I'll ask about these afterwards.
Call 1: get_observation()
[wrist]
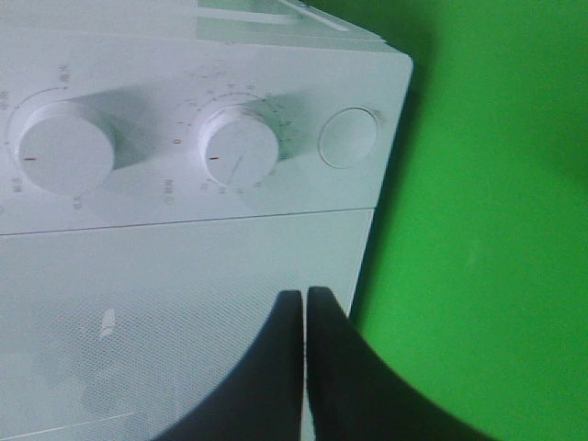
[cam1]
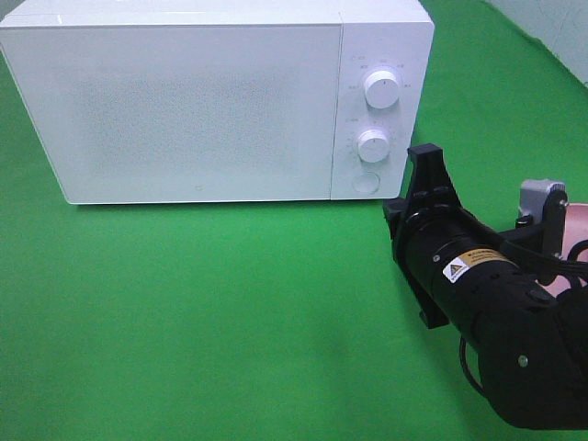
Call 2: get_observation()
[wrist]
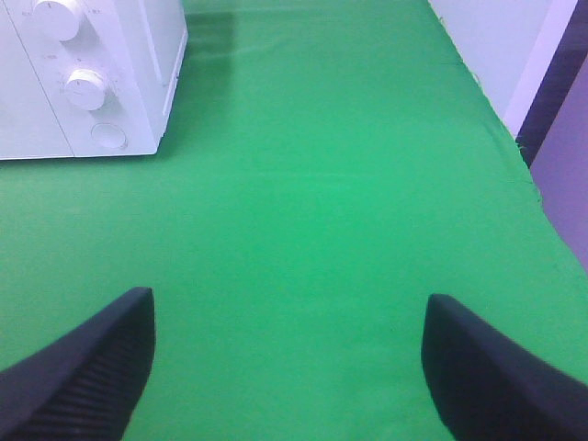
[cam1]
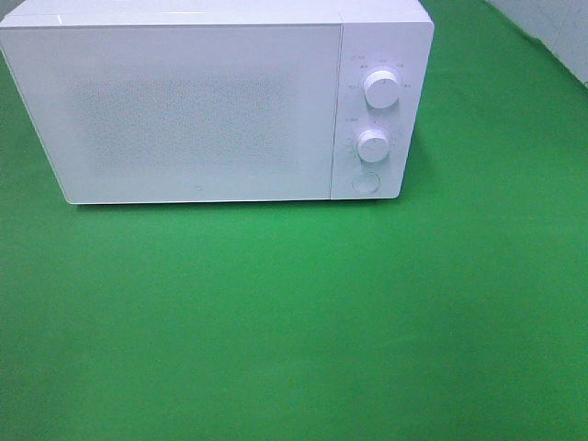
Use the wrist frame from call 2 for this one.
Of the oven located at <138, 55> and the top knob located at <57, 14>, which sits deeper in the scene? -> The oven.
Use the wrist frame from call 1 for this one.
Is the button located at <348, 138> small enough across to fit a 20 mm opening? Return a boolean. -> False
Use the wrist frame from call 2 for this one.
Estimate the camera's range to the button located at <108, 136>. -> 501 mm.
